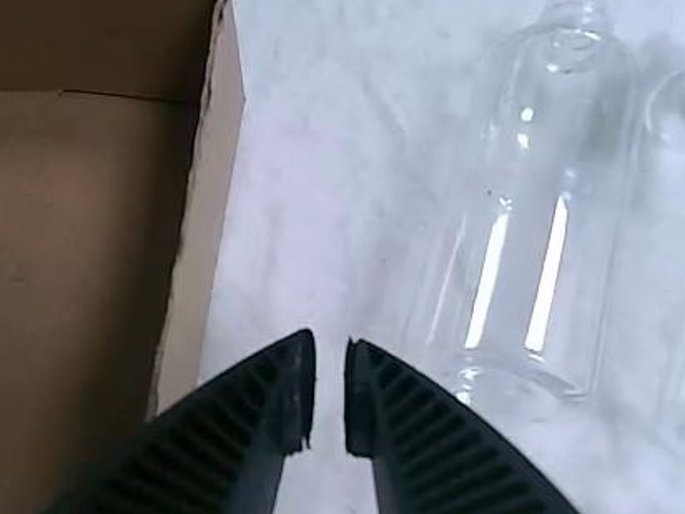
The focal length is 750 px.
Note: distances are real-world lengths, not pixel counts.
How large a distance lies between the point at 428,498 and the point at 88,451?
0.113m

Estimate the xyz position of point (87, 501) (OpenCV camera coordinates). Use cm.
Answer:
(-3.1, 2.9, 9.2)

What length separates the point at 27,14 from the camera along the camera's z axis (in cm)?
18.5

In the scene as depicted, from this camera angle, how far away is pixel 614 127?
8.49 inches

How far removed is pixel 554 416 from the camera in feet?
0.597

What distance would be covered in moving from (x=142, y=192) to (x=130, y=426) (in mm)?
63

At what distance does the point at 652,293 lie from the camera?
19.5cm

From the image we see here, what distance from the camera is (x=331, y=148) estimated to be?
0.688 ft

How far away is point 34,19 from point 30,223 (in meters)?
0.052

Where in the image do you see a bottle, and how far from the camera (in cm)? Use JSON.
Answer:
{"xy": [527, 210], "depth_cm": 20.4}

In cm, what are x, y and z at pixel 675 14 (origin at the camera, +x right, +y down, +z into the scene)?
(10.5, -7.7, 23.4)

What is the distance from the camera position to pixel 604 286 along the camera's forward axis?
0.196 m

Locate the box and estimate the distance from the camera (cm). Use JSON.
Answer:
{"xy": [205, 167], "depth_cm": 16.5}

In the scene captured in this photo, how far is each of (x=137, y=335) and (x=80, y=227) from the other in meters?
0.034

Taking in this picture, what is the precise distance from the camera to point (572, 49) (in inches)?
8.93

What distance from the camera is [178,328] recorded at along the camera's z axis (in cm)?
15.3
